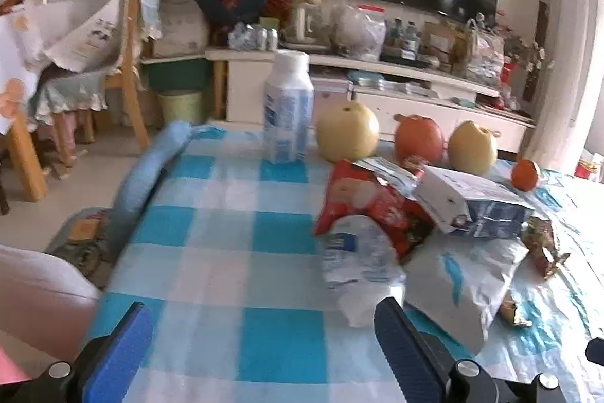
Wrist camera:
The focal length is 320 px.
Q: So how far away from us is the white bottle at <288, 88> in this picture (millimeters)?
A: roughly 327mm
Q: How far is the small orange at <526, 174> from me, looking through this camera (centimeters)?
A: roughly 35.7cm
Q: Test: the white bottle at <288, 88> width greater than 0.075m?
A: no
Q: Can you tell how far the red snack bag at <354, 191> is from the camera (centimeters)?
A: roughly 25.8cm
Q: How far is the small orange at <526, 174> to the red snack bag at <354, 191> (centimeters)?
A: roughly 34.6cm
